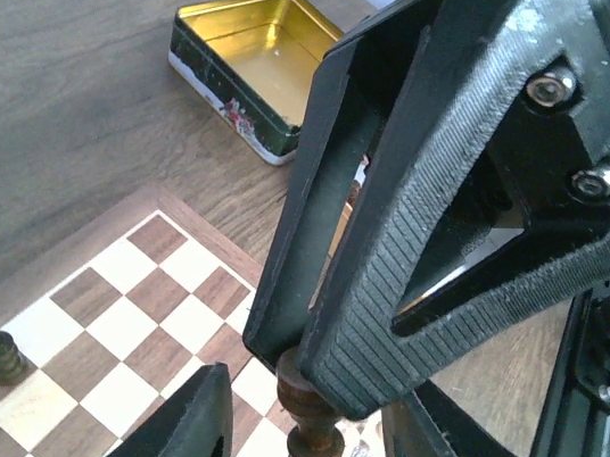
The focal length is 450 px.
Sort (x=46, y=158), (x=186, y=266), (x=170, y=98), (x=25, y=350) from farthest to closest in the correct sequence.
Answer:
(x=170, y=98) → (x=46, y=158) → (x=186, y=266) → (x=25, y=350)

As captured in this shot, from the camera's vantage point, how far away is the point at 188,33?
411mm

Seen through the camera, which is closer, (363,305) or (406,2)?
(363,305)

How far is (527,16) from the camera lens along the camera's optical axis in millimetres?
68

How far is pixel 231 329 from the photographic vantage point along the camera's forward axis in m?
0.299

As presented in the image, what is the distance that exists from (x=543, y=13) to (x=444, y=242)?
61 millimetres

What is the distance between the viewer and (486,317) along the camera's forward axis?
7.9 centimetres

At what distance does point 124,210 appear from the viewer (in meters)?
0.318

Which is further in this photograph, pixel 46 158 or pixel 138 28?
pixel 138 28

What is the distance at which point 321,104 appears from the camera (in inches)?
4.14

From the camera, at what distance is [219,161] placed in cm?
40.6

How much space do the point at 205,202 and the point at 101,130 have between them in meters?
0.109

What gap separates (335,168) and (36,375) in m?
0.233

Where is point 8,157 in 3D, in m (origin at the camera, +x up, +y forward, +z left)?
(0.054, 0.333, 0.224)

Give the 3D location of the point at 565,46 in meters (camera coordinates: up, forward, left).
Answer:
(0.029, 0.071, -0.042)

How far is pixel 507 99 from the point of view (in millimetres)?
70

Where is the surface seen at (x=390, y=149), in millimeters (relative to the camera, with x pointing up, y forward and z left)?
(13, 75, -14)

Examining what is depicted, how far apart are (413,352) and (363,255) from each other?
0.066 feet

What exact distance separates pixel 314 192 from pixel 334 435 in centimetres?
4.9

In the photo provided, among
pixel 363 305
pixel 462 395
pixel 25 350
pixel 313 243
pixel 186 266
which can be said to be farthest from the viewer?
pixel 462 395

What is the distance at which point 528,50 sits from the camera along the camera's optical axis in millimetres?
69

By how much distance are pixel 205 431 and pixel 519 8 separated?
0.272ft

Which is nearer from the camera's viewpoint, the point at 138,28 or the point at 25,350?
the point at 25,350
